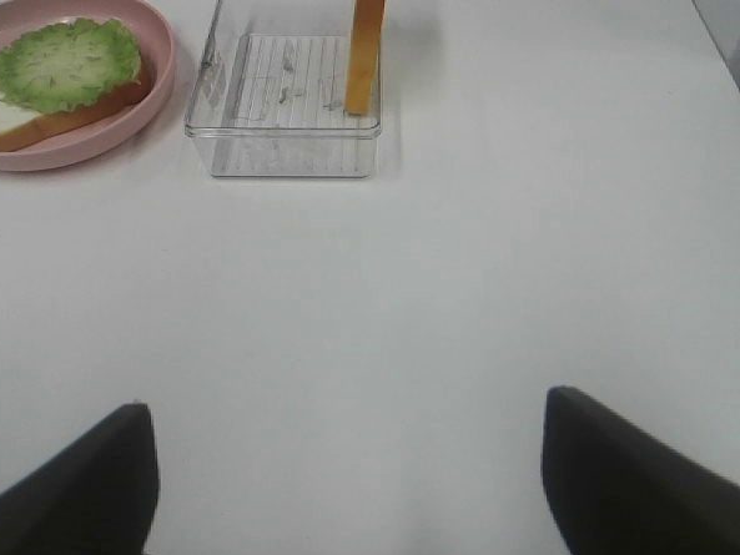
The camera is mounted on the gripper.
Where's the sandwich at (x=68, y=75) relative to you, gripper frame, all three ways?
[A] right: 19.6 centimeters; up: 4.6 centimeters; forward: 39.7 centimeters
[B] left: 19.6 centimeters; up: 4.6 centimeters; forward: 39.7 centimeters
[C] left: 19.6 centimeters; down: 4.6 centimeters; forward: 39.7 centimeters
[D] right: 19.6 centimeters; down: 4.6 centimeters; forward: 39.7 centimeters
=> B
Where's the cheese at (x=358, y=75) relative to you, gripper frame, all three ways?
[A] left: 2.0 centimeters; up: 4.8 centimeters; forward: 37.1 centimeters
[B] right: 2.0 centimeters; up: 4.8 centimeters; forward: 37.1 centimeters
[C] right: 2.0 centimeters; down: 4.8 centimeters; forward: 37.1 centimeters
[D] left: 2.0 centimeters; down: 4.8 centimeters; forward: 37.1 centimeters
=> B
